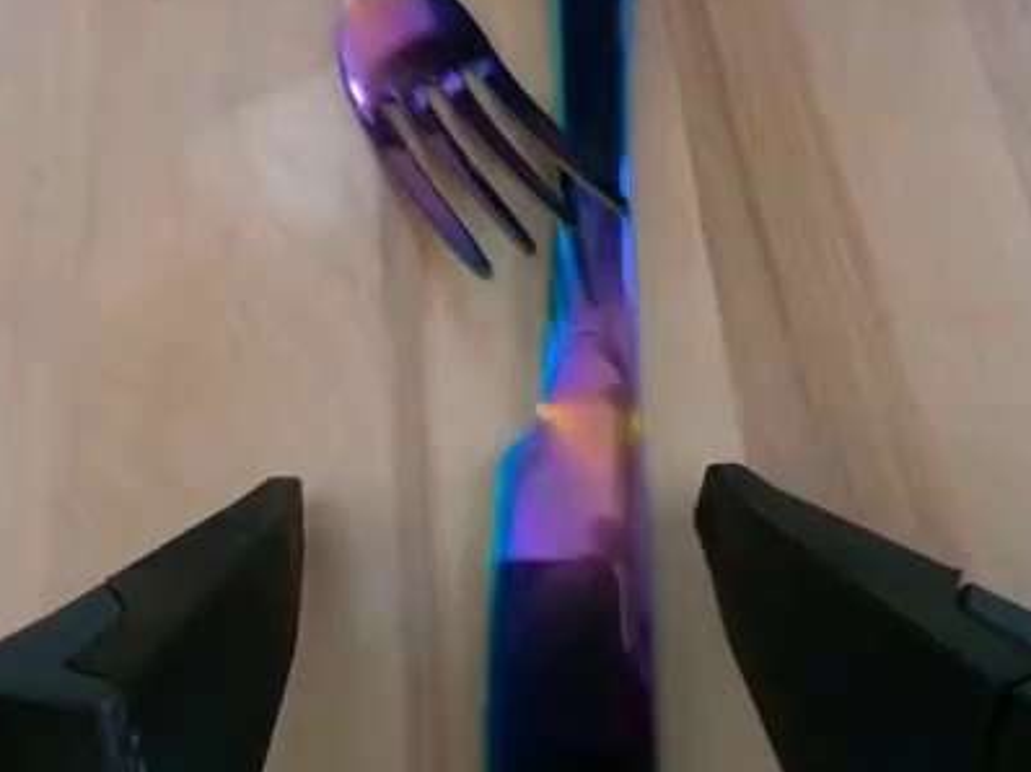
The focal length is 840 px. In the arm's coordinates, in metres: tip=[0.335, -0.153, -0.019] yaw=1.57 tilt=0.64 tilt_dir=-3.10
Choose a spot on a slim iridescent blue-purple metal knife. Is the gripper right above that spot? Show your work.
Slim iridescent blue-purple metal knife: pixel (581, 426)
Where the gripper would land: (517, 528)
Offset right in the picture: about 0.008 m
Offset up in the picture: about 0.012 m
Picture right, in the arm's axes = (cos(yaw), sin(yaw)) = (cos(1.57), sin(1.57)) = (0.001, 1.000)
Picture up, in the arm's axes = (-sin(yaw), cos(yaw)) = (-1.000, 0.001)
Move = offset right * picture right + offset up * picture up = 0.008 * (0.001, 1.000) + 0.012 * (-1.000, 0.001) = (-0.012, 0.008) m
Goal = tip + move = (0.335, -0.153) + (-0.012, 0.008) = (0.323, -0.145) m
Distance to move = sqrt((-0.012)^2 + 0.008^2) = 0.014 m
Lined up (within 0.02 m)? 0.014 < 0.02, so yes
